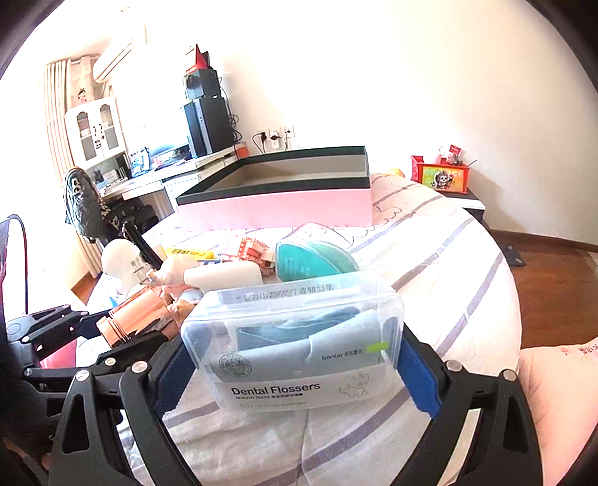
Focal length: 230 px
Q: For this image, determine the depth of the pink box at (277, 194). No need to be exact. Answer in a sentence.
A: The camera sees the pink box at (277, 194) at a depth of 27 cm.
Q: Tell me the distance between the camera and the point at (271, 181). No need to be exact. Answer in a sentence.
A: Seen from the camera, the point at (271, 181) lies at a depth of 48 cm.
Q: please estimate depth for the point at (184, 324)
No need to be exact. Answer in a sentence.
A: The point at (184, 324) appears at a camera distance of 8 cm.
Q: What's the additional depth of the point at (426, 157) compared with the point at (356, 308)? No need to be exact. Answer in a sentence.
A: The point at (426, 157) is farther from the camera than the point at (356, 308) by 98 cm.
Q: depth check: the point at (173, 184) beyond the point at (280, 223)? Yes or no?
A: yes
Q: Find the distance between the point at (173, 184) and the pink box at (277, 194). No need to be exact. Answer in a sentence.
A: The distance from the point at (173, 184) to the pink box at (277, 194) is 118 cm.
